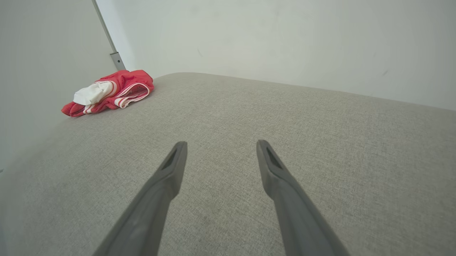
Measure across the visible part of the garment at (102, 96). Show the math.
Actual size: about 22.1 cm
Opposite edges: (63, 112), (151, 77)
Size in the image = sqrt((151 - 63)^2 + (112 - 77)^2) = 95 px
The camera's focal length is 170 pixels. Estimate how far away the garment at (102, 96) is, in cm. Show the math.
Depth = focal length * actual size / size in the image = 170 * 22.1 / 95 = 39.5 cm
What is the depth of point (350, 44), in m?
0.397
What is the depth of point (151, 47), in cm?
81.5
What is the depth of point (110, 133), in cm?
28.2
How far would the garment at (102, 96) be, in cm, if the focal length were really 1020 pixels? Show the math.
Depth = focal length * actual size / size in the image = 1020 * 22.1 / 95 = 237.3 cm
